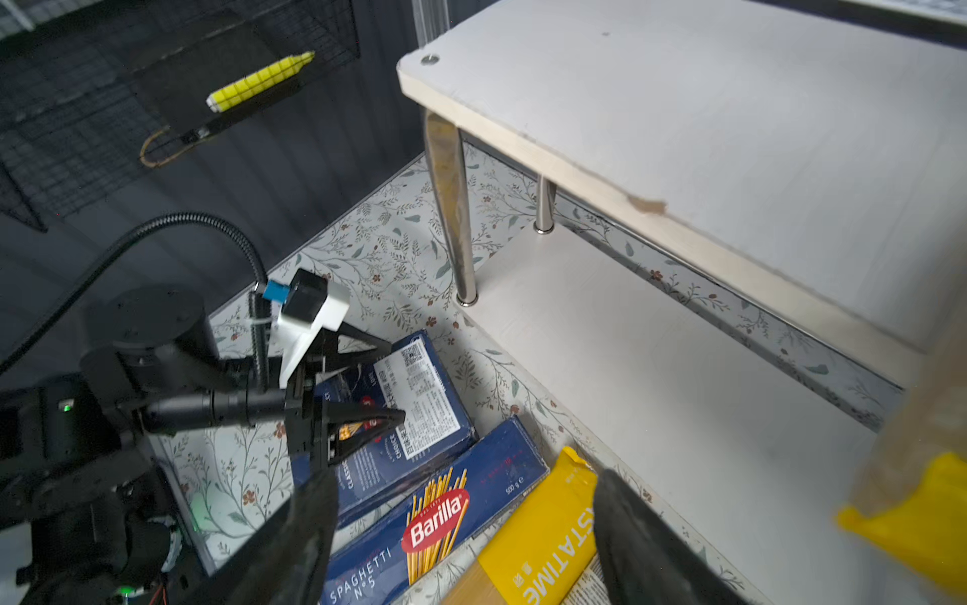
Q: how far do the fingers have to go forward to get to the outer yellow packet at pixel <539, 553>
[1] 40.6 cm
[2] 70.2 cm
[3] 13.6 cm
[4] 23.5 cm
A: 3
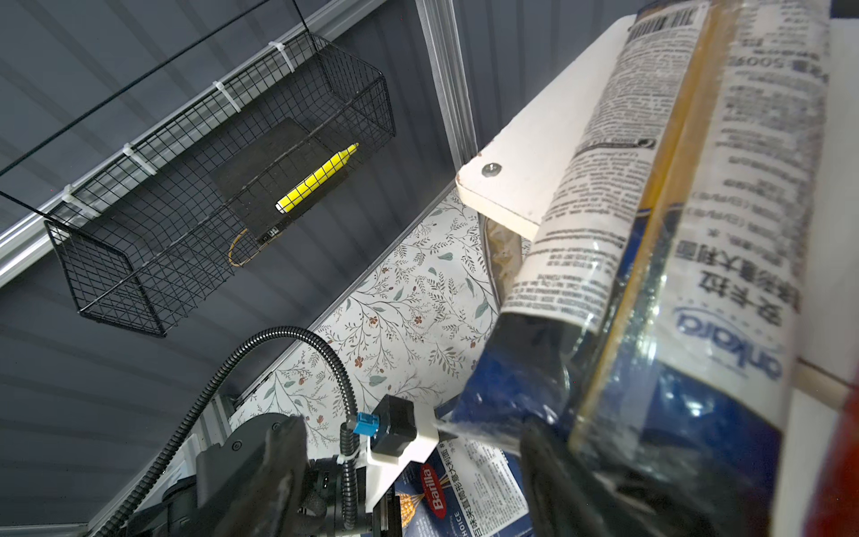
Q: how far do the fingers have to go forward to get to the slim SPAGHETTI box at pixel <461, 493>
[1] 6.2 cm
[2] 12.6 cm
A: 2
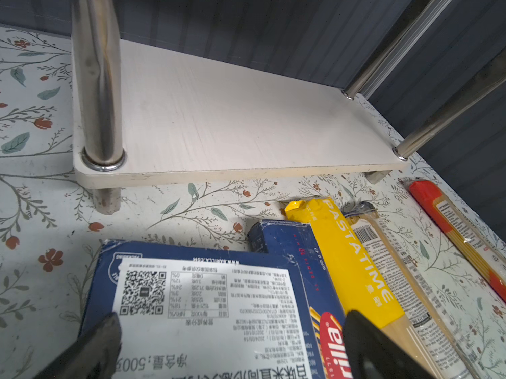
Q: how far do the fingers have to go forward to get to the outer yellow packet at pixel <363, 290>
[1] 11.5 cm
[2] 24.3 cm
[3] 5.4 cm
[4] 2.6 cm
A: 1
